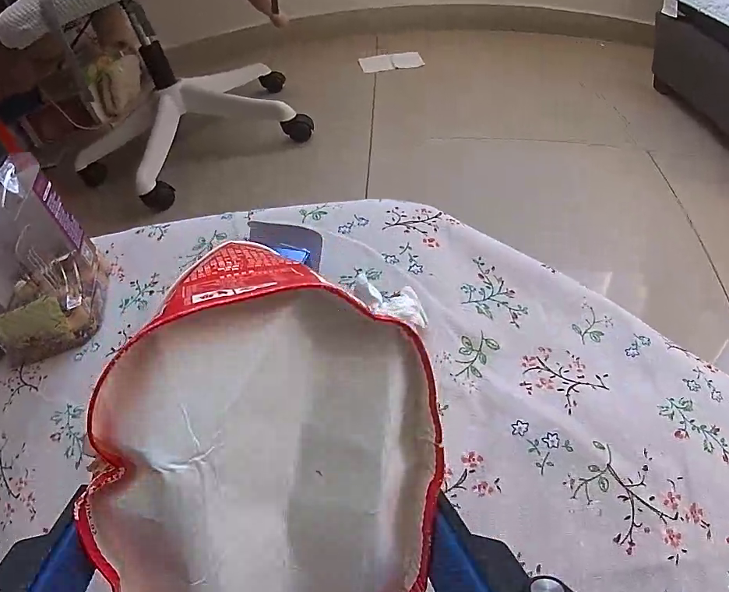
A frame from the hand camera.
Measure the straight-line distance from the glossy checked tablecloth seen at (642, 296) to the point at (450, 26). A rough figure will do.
I don't see a glossy checked tablecloth.
